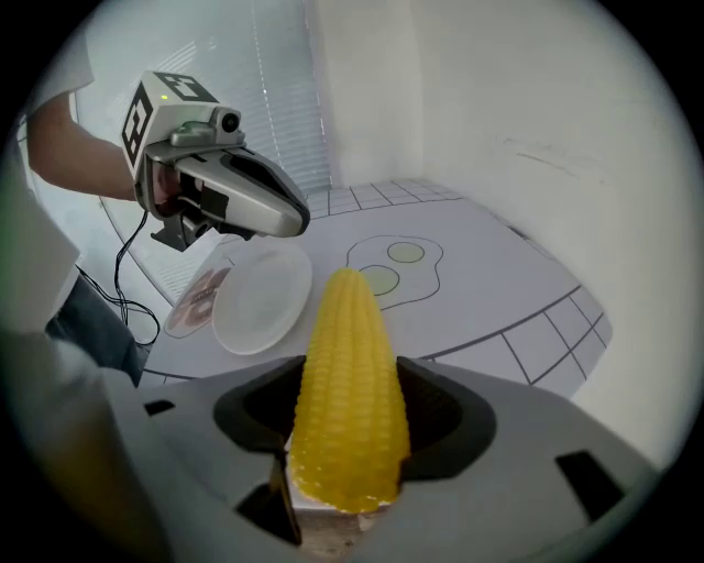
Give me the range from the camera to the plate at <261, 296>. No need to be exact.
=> 18cm
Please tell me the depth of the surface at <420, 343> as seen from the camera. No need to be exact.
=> 12cm
